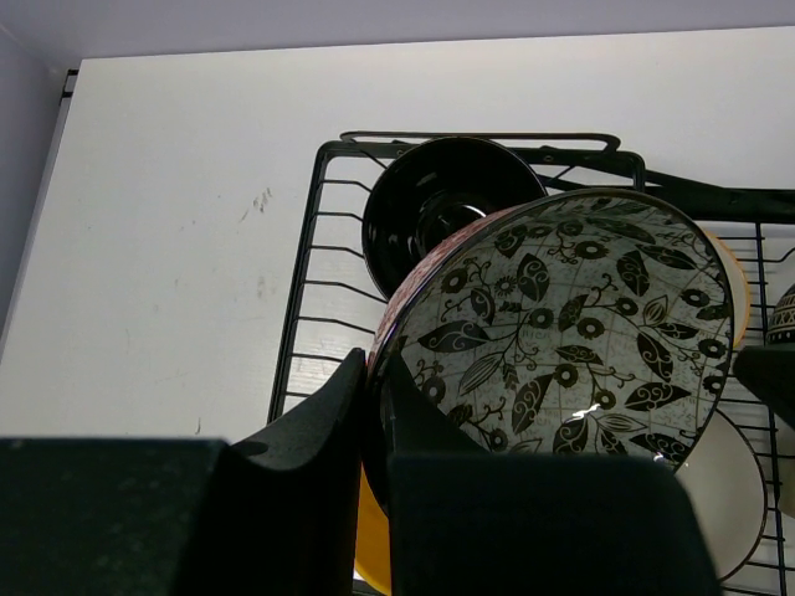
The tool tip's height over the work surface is 0.259 metres.
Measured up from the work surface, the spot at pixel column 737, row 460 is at 0.087 metres.
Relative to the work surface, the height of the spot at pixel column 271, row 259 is 0.000 metres.
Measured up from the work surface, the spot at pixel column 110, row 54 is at 0.000 metres.
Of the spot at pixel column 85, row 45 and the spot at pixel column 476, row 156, the spot at pixel column 85, row 45 is lower.
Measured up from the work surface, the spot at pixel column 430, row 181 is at 0.128 metres.
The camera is 0.405 metres above the work surface.
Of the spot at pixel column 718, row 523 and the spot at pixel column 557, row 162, the spot at pixel column 557, row 162 is higher.
